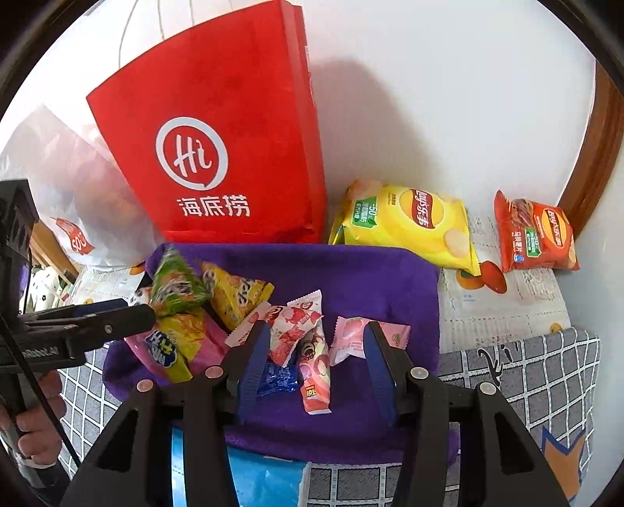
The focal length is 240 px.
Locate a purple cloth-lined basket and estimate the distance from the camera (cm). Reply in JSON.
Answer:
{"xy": [371, 281], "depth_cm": 25.2}

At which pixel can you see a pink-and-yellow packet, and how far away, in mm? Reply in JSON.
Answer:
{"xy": [172, 343], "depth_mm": 169}

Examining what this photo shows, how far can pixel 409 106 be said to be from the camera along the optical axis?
232mm

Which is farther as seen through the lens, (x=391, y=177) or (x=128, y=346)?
(x=391, y=177)

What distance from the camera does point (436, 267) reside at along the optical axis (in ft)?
0.799

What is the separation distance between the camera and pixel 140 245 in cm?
29.2

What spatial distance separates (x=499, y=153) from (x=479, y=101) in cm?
8.8

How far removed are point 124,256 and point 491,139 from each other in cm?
56.7

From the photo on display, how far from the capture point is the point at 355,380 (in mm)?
196

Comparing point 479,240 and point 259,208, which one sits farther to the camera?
point 479,240

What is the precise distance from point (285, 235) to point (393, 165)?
0.179m

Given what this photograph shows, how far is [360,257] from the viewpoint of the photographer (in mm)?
254

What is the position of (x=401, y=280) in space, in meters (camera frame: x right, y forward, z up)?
(0.086, 0.236, -0.015)

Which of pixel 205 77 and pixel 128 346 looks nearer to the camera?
pixel 205 77

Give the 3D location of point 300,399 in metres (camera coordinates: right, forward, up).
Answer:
(-0.015, 0.191, -0.120)

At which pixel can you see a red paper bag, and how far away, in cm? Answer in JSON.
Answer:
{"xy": [234, 156], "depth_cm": 18.4}

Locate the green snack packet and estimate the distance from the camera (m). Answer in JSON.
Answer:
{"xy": [176, 289], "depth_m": 0.199}

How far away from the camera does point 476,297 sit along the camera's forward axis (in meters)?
0.240

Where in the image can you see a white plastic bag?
(59,187)

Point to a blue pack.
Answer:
(265, 484)

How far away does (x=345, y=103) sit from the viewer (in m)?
0.242

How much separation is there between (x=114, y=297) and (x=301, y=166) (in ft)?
1.145

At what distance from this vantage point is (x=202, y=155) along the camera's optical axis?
18.5 cm
